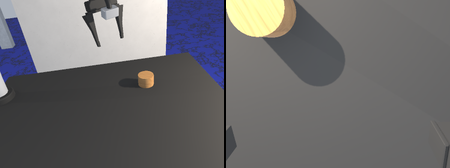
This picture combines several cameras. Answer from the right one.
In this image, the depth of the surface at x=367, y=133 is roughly 0.245 m.
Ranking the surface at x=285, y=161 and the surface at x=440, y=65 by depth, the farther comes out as the surface at x=285, y=161.
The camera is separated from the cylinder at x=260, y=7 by 0.197 m.
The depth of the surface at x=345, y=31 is 0.228 m.
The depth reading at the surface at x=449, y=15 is 0.215 m.
